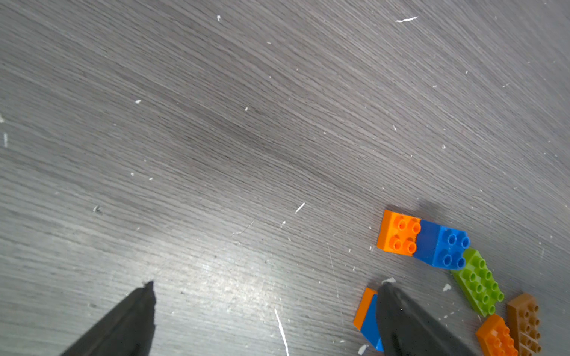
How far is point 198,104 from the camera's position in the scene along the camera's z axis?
0.157 meters

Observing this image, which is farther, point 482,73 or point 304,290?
point 482,73

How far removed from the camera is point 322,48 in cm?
18.9

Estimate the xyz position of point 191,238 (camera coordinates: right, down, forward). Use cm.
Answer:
(-6.3, 3.7, 16.5)

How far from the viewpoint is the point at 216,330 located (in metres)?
0.179

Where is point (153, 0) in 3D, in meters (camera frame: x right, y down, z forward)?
(-0.080, -0.101, 0.139)

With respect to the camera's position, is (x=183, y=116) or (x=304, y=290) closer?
(x=183, y=116)

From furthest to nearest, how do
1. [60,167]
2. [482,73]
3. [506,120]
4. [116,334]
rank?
[506,120]
[482,73]
[60,167]
[116,334]

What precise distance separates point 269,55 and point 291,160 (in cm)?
7.2

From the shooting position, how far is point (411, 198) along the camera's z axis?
0.242 meters

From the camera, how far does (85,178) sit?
13.6 centimetres

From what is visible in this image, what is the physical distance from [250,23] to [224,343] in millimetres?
210

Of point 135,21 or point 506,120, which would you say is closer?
point 135,21

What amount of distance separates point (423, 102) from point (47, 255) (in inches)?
11.74

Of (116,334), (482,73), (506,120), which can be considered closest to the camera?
(116,334)

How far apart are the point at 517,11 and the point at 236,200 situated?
0.341m

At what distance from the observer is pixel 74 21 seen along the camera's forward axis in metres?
0.125

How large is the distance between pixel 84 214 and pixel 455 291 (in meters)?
0.332

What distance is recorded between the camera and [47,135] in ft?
0.414

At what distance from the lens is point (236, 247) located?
179mm

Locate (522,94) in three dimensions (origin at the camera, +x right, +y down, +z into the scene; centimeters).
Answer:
(25.4, -8.5, 29.3)

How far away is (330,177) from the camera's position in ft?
0.670

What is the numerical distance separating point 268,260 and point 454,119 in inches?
8.44
